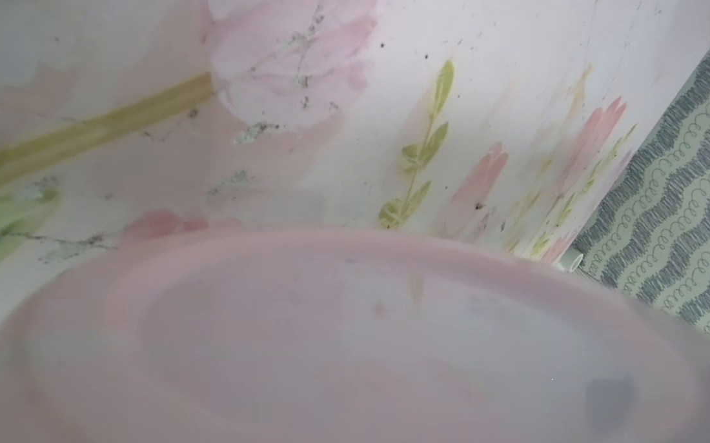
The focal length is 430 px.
larger camera distance the spot at pixel x=456, y=11 or the spot at pixel x=352, y=2 ... The spot at pixel x=456, y=11
the spot at pixel x=601, y=20 depth (from camera) ... 302 millimetres
depth to the spot at pixel x=52, y=231 ... 114 millimetres
depth at the spot at pixel x=536, y=240 ... 515 millimetres
camera distance difference the spot at pixel x=494, y=68 vs the spot at pixel x=62, y=209 ... 125 millimetres
distance the spot at pixel x=352, y=2 to the spot at pixel x=494, y=68 ... 115 millimetres
